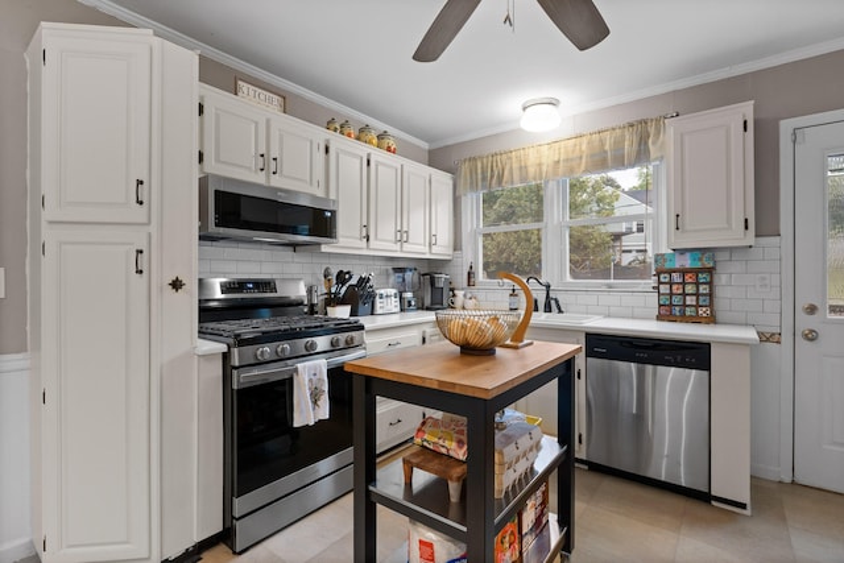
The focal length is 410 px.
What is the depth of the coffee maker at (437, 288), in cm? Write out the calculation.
Endpoints: (435, 272), (435, 310)
Actual size ≈ 35.9 cm
Size in the image = 310 − 272 = 38 px
Depth = focal length × actual size / size in the image = 410 × 35.9 / 38 = 387.3 cm
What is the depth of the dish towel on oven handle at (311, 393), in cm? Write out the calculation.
Endpoints: (311, 360), (310, 425)
Actual size ≈ 33.1 cm
Size in the image = √((311 − 310)² + (425 − 360)²) = 65 px
Depth = focal length × actual size / size in the image = 410 × 33.1 / 65 = 208.8 cm
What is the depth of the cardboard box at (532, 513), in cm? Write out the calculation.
Endpoints: (546, 482), (521, 552)
Actual size ≈ 28.3 cm
Size in the image = √((546 − 521)² + (552 − 482)²) = 74 px
Depth = focal length × actual size / size in the image = 410 × 28.3 / 74 = 156.8 cm
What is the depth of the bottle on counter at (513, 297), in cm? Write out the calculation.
Endpoints: (512, 285), (512, 311)
Actual size ≈ 21.5 cm
Size in the image = 311 − 285 = 26 px
Depth = focal length × actual size / size in the image = 410 × 21.5 / 26 = 339.0 cm
